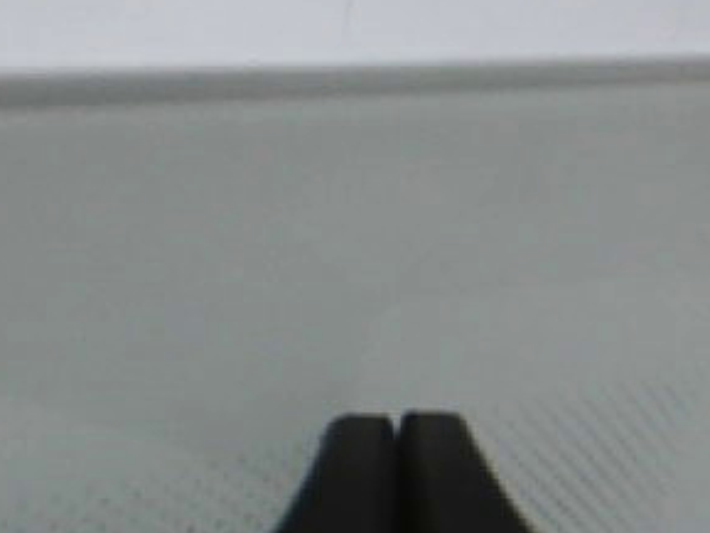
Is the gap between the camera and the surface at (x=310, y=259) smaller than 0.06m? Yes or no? no
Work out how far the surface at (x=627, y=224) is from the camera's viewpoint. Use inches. approx. 5in
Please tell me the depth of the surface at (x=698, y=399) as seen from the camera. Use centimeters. approx. 15cm
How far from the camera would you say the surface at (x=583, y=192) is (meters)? approx. 0.12m
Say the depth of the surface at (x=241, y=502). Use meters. approx. 0.12m
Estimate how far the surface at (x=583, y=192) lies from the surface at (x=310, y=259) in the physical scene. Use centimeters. approx. 3cm
